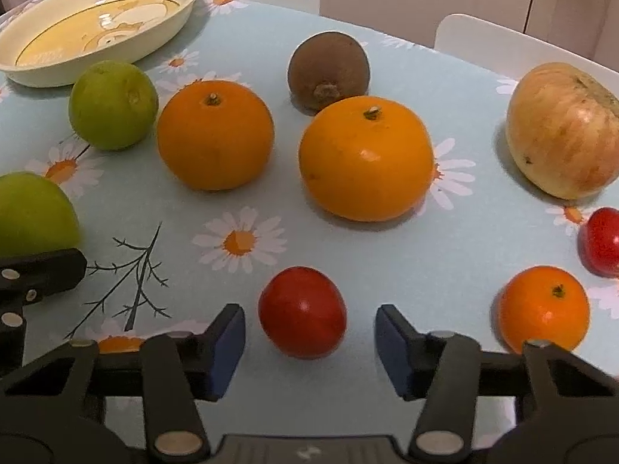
To swap the green round fruit seen at [114, 102] and the glossy red tomato seen at [302, 315], which way should someone at the camera slide the green round fruit seen at [114, 102], left or right? -> right
After an up-down flip of the picture, where would the glossy red tomato seen at [302, 315] sit relative to the green round fruit seen at [114, 102]: left or right? -> right
If each object's y is its pixel distance from the top edge of the image, which is nearer zero, the green round fruit seen at [114, 102] or the glossy red tomato seen at [302, 315]? -> the green round fruit
